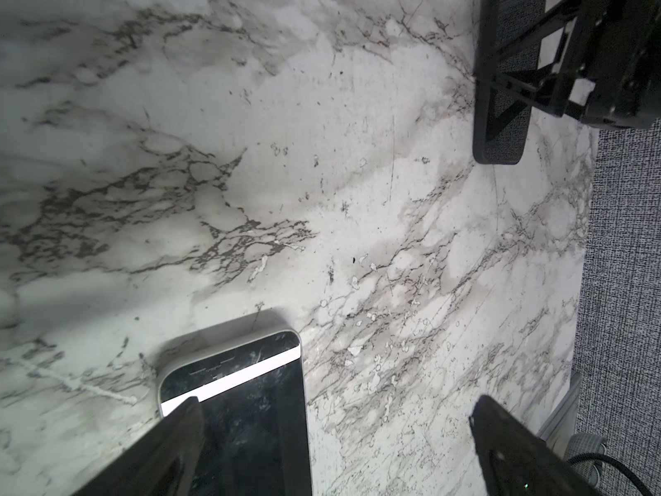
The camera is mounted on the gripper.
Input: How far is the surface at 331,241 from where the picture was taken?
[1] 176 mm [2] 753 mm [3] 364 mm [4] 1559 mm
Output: [1] 176 mm
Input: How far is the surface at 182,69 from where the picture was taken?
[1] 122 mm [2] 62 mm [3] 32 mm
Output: [1] 122 mm
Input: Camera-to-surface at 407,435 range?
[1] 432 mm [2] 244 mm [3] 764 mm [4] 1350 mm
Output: [2] 244 mm
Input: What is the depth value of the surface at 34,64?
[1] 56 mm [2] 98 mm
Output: [2] 98 mm
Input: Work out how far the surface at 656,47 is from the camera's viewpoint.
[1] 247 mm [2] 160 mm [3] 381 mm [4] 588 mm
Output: [2] 160 mm
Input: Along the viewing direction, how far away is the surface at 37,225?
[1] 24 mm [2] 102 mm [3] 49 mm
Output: [2] 102 mm
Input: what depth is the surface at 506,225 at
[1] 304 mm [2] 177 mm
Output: [1] 304 mm
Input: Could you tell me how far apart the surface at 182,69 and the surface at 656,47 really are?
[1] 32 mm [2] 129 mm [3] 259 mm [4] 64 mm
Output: [3] 259 mm
